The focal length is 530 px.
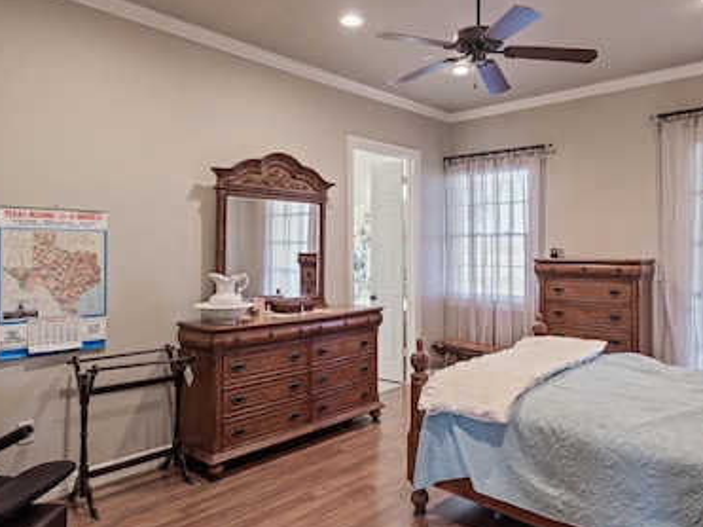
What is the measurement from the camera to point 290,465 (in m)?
3.61

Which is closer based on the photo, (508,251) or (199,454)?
(199,454)

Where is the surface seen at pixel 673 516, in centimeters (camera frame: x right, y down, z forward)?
(121, 95, 188)

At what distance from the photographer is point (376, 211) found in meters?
5.91

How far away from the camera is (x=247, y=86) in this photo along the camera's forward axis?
4.14m

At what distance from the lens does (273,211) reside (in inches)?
167

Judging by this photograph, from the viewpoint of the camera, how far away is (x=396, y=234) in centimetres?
563

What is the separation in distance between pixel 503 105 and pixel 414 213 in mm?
1425

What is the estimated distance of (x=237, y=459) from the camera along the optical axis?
12.1 feet

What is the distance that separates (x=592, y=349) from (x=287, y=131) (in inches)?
112

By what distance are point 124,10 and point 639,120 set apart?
405 centimetres

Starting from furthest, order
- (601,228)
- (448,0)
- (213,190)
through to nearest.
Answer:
(601,228), (213,190), (448,0)

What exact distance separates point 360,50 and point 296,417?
279 cm

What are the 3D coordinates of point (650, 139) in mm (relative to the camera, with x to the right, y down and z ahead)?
(2585, -1068, 4388)

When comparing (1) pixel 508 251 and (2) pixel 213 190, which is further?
(1) pixel 508 251

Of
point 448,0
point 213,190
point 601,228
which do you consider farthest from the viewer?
point 601,228

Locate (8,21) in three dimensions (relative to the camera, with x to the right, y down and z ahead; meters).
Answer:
(-1.84, -1.31, 3.10)

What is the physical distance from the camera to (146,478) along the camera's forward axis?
3.48m

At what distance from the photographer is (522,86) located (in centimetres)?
480

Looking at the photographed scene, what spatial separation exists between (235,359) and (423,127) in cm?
336

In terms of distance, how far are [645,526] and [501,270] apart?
356cm

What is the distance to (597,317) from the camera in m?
4.28
